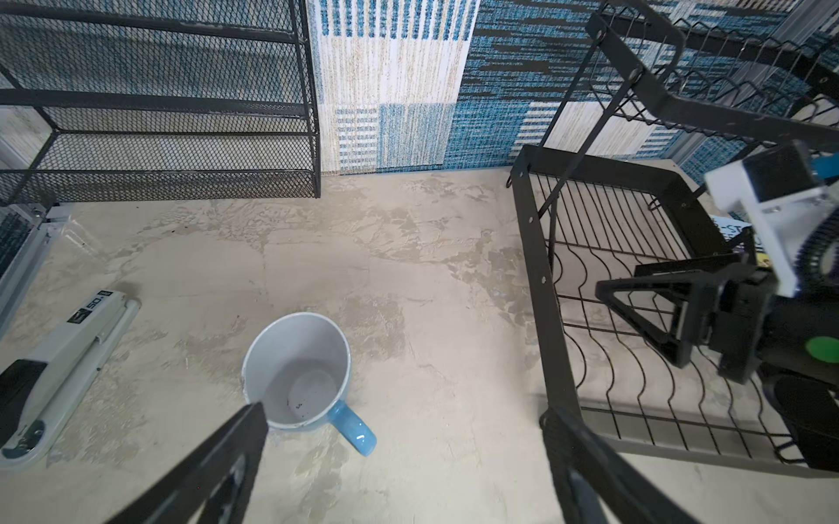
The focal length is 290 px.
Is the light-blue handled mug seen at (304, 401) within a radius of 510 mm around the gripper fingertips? yes
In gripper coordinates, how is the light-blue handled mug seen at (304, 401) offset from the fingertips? left: 105 mm; down: 176 mm; forward: 145 mm
